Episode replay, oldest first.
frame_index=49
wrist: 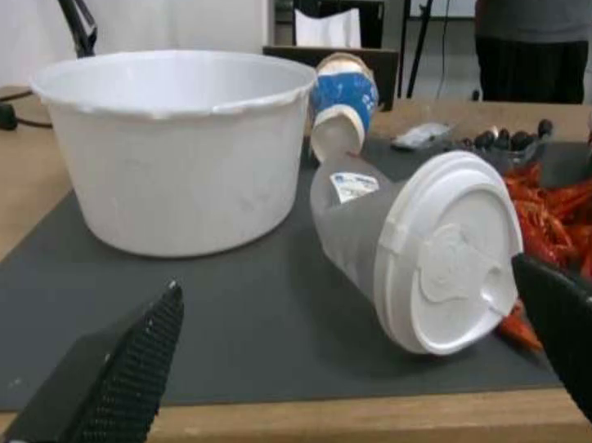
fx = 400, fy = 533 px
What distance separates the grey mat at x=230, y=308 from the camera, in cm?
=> 26.1 cm.
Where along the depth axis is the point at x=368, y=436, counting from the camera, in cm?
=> 19.0 cm.
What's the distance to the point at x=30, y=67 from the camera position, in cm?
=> 75.4 cm.
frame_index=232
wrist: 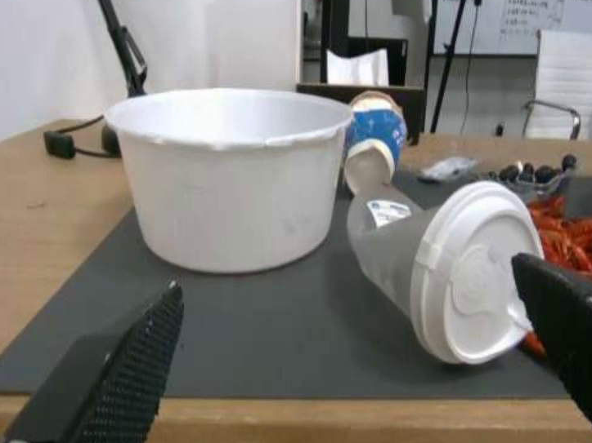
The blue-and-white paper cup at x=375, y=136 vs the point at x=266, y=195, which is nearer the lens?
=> The point at x=266, y=195.
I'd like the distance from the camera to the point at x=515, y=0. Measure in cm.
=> 229.9 cm.
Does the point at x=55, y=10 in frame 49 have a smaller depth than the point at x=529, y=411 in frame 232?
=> Nope.
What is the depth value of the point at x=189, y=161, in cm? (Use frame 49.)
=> 26.9 cm.
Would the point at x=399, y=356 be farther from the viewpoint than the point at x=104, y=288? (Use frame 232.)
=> Nope.
